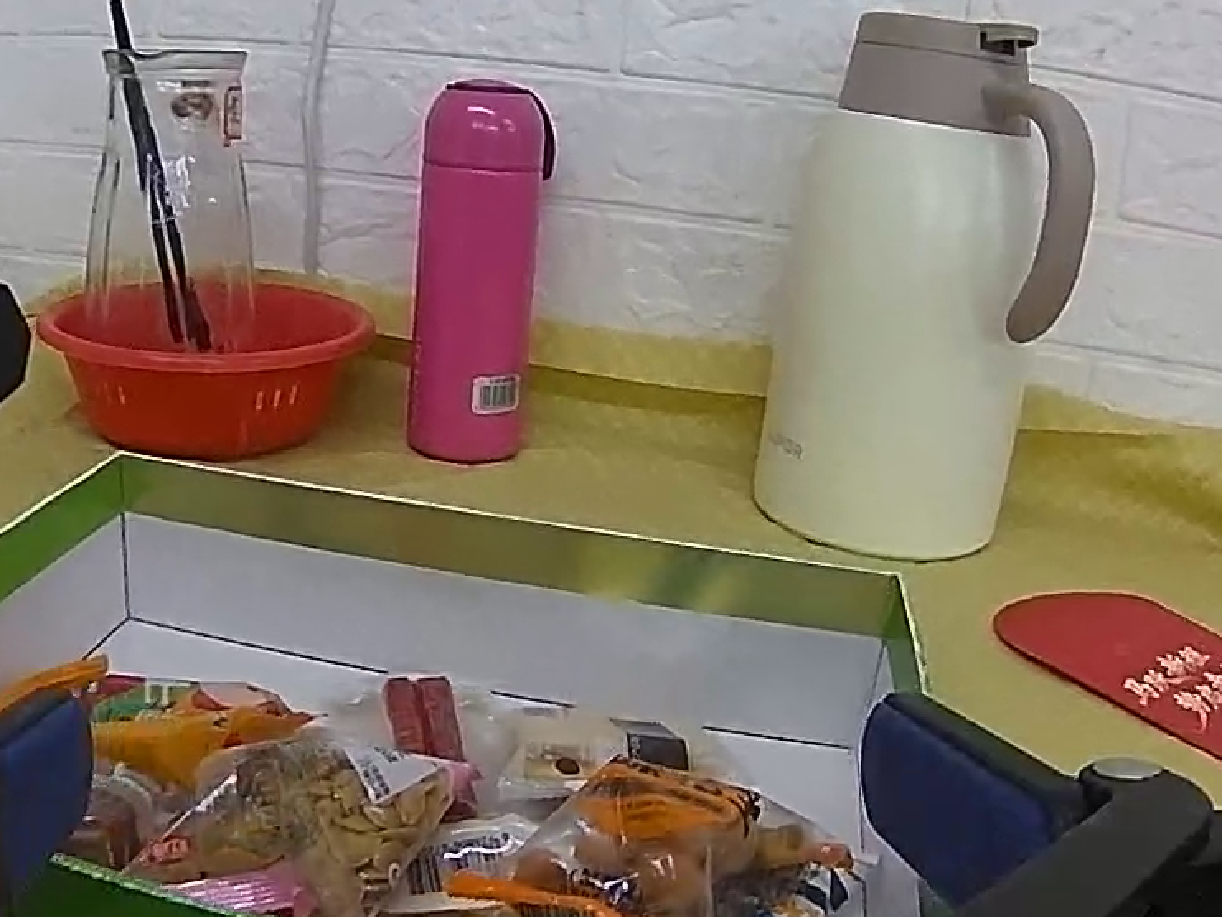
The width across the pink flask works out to 2.4 inches.
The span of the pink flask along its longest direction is 8.0 inches.
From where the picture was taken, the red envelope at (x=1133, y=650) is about 18.7 inches away.
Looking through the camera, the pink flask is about 24.6 inches away.
